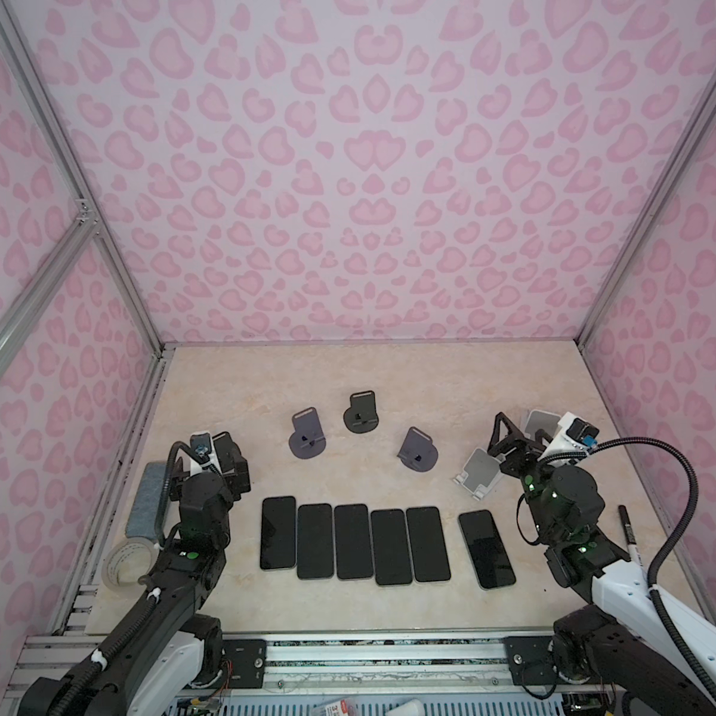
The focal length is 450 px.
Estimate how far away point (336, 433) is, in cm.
104.4
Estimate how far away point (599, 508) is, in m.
0.581
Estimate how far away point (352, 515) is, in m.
0.909
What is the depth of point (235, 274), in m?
1.095
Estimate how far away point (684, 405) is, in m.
0.926
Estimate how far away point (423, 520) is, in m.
0.901
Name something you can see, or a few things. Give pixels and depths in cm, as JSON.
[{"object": "back left round stand", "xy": [308, 440], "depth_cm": 97.6}, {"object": "centre round black stand", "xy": [361, 416], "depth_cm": 102.3}]
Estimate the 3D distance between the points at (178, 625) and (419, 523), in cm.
49.2
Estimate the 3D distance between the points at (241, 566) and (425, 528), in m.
0.365
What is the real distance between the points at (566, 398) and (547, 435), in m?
0.381
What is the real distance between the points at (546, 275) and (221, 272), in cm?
80.7
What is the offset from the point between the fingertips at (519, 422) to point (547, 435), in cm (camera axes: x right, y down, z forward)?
4.8, 2.3, -0.4
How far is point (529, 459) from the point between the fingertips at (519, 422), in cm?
10.6
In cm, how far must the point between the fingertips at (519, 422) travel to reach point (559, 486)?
21.1
